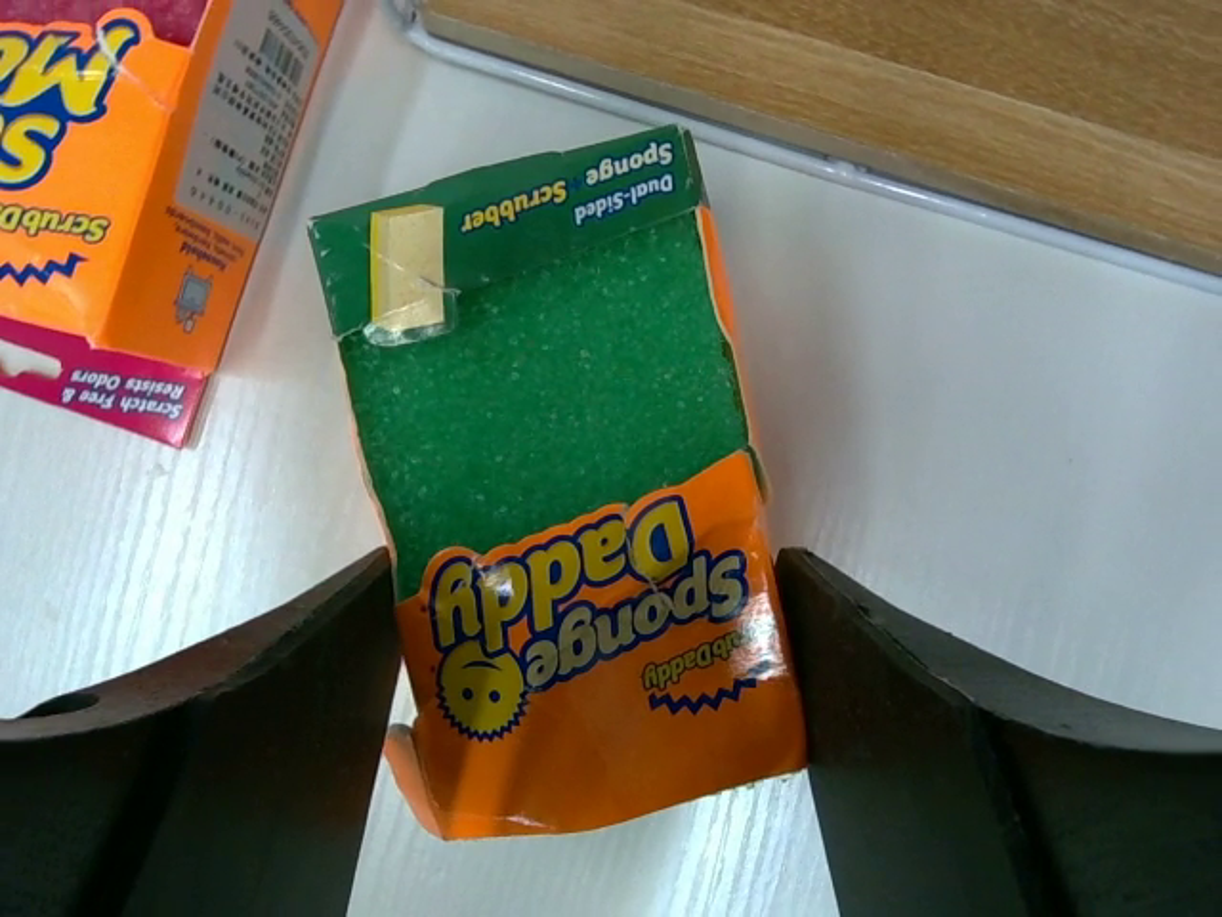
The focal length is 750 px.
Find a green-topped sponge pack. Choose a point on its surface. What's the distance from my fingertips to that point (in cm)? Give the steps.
Where the fingertips would meet: pixel (592, 566), depth ≈ 14.9 cm
Green-topped sponge pack: pixel (531, 319), depth ≈ 13.2 cm
Forward = object depth - fingertip depth = 13.2 - 14.9 = -1.7 cm
Right of the fingertips ≈ -1.0 cm
Down from the fingertips ≈ -4.6 cm
Straight-line distance = sqrt(forward^2 + right^2 + down^2) = sqrt((-1.7)^2 + (-1.0)^2 + (-4.6)^2) = 5.0 cm
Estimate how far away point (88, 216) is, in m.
0.142
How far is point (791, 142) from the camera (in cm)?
17.2
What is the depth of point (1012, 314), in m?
0.174
